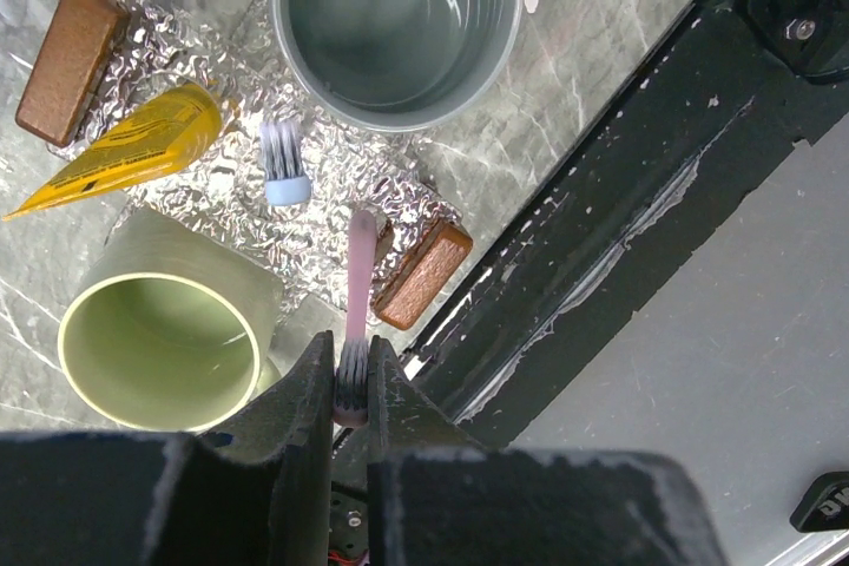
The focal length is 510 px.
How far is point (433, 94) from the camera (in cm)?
24.6
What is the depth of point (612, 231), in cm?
33.3
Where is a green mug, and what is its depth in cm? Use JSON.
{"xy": [158, 341], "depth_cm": 30.8}
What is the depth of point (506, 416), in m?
0.393
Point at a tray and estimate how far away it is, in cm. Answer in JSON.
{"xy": [323, 231], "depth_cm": 24.3}
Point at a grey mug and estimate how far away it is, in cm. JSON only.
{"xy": [400, 46], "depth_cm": 25.7}
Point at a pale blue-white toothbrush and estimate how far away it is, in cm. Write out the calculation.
Pixel: (284, 166)
Opposite edges: (280, 119), (289, 204)
Size in pixels = √((289 - 280)² + (204 - 119)²) = 85 px
Real size ≈ 1.8 cm
Depth = focal length × real size / size in pixels = 510 × 1.8 / 85 = 10.8 cm
